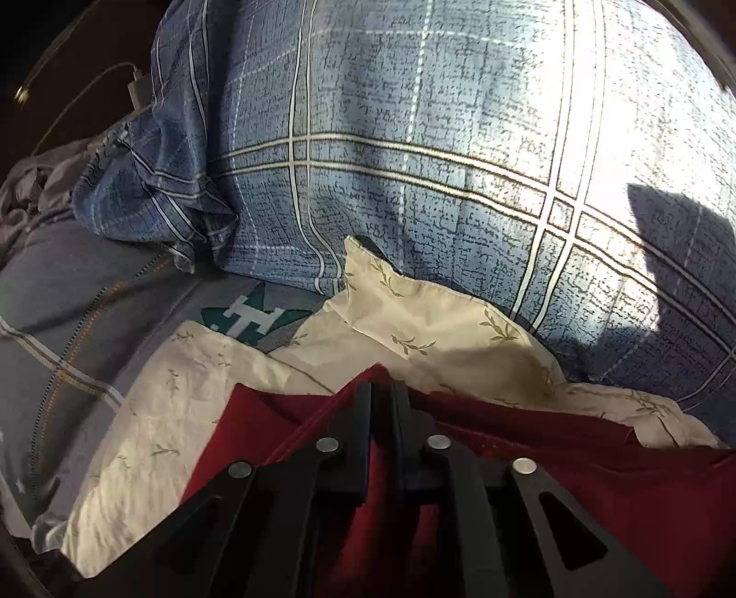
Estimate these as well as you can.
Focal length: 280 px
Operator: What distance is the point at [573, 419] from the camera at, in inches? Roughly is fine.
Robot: About 4 inches.
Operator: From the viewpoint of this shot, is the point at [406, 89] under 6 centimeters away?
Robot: No.
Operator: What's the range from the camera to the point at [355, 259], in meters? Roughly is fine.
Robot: About 0.15 meters.
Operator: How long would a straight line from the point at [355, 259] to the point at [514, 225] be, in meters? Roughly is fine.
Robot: About 0.09 meters.
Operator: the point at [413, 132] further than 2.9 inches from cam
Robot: Yes.
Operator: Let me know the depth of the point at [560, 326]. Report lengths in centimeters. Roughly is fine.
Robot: About 12 centimeters.
